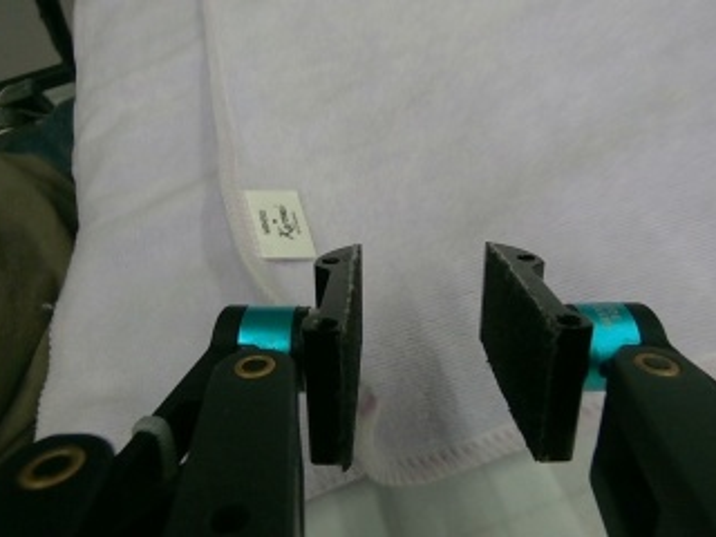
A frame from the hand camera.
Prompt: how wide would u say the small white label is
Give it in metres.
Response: 0.017

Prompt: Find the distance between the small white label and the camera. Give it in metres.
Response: 0.161

